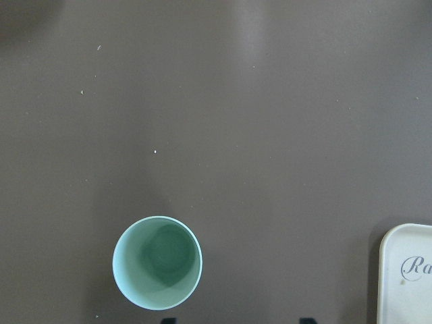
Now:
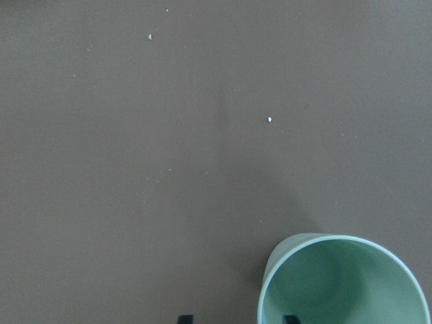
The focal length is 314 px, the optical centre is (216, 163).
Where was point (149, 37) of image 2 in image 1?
[81, 92]
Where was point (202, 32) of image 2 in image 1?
[117, 92]
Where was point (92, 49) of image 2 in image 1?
[41, 97]
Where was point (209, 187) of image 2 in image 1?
[112, 193]
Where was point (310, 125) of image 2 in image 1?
[180, 157]
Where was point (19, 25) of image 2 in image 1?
out of view
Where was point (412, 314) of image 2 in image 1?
[200, 261]
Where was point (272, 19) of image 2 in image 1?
[162, 89]
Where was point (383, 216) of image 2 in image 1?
[220, 216]
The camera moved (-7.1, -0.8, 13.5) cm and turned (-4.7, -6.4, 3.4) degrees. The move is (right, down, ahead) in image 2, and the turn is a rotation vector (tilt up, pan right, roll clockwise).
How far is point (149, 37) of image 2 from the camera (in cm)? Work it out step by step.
Same point in image 1: (81, 92)
Lens distortion: small
Corrected for the turn = (81, 92) rotated by (4.7, 6.4, -3.4) degrees = (114, 75)
Parallax in y = 75 - 37 = 38 px
Pixels from centre = 75 - 163 = -88 px
Depth = (focal length · move down - pixels from centre · move ahead) / parallax = (314 · (-0.8) - (-88) · 13.5) / 38 = (-251.2 - (-1188)) / 38 = 936.8 / 38 = 24.7 cm
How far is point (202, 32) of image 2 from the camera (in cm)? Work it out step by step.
Same point in image 1: (117, 92)
Lens distortion: small
Corrected for the turn = (117, 92) rotated by (4.7, 6.4, -3.4) degrees = (148, 72)
Parallax in x = 148 - 202 = -54 px
Pixels from centre = 148 - 216 = -68 px
Depth = (focal length · move right - pixels from centre · move ahead) / parallax = (314 · (-7.1) - (-68) · 13.5) / (-54) = (-2229.4 - (-918)) / (-54) = -1311.4 / (-54) = 24.3 cm
